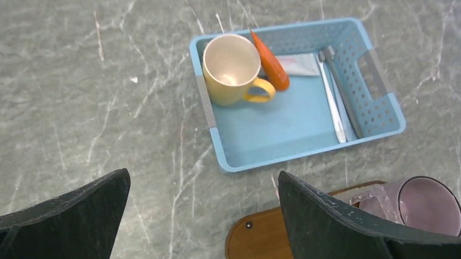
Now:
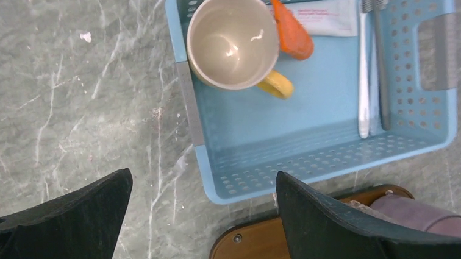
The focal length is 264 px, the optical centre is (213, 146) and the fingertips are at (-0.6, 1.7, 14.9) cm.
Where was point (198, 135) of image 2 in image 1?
[212, 121]
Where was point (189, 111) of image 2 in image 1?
[205, 106]
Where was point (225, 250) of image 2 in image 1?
[239, 237]
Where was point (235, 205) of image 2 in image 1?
[245, 201]
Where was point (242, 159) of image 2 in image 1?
[248, 161]
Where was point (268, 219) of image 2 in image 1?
[275, 208]
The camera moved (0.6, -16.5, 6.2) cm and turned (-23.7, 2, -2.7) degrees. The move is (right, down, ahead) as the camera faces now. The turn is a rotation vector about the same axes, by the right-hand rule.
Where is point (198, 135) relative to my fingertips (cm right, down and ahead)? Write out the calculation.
Same point in image 1: (212, 121)
Lens distortion: small
Corrected for the turn = (212, 121) rotated by (23.7, -2, 2.7) degrees = (206, -1)
Parallax in y = -1 - 135 = -136 px
Pixels from centre = -1 - 146 = -147 px
Depth = (focal length * move down - pixels from centre * move ahead) / parallax = (264 * (-16.5) - (-147) * 6.2) / (-136) = (-4356 - (-911.4)) / (-136) = -3444.6 / (-136) = 25.3 cm
Right of the camera = (x - centre x) * depth / focal length = (198 - 213) * 25.3 / 264 = -1.4 cm
Down from the camera = (y - centre y) * depth / focal length = (135 - 146) * 25.3 / 264 = -1.1 cm
Offset = (right, down, depth) - fingertips = (-1.4, -1.1, 25.3) - (-0.6, 1.7, 14.9) = (-0.8, -2.8, 10.4) cm
Between the fingers? no
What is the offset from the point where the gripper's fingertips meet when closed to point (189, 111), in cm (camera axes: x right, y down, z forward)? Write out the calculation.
Same point in image 1: (205, 106)
Lens distortion: small
Corrected for the turn = (205, 106) rotated by (23.7, -2, 2.7) degrees = (199, -22)
Parallax in y = -22 - 111 = -133 px
Pixels from centre = -22 - 146 = -168 px
Depth = (focal length * move down - pixels from centre * move ahead) / parallax = (264 * (-16.5) - (-168) * 6.2) / (-133) = (-4356 - (-1041.6)) / (-133) = -3314.4 / (-133) = 24.9 cm
Right of the camera = (x - centre x) * depth / focal length = (189 - 213) * 24.9 / 264 = -2.3 cm
Down from the camera = (y - centre y) * depth / focal length = (111 - 146) * 24.9 / 264 = -3.3 cm
Offset = (right, down, depth) - fingertips = (-2.3, -3.3, 24.9) - (-0.6, 1.7, 14.9) = (-1.7, -5.0, 10.0) cm
Between the fingers? no
